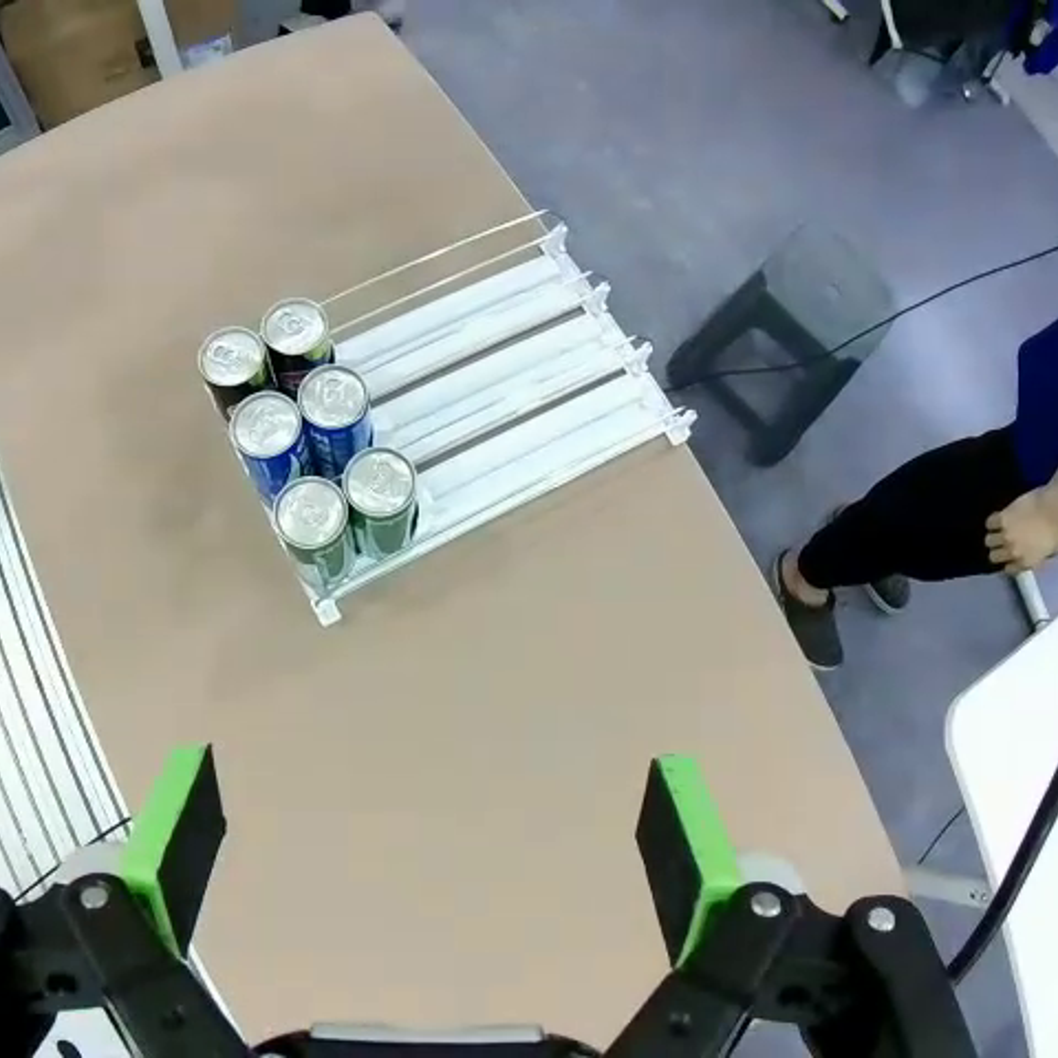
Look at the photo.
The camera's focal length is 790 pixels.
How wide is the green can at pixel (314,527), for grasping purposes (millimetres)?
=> Approx. 45 mm.
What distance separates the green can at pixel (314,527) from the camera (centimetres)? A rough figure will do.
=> Approx. 54 cm.
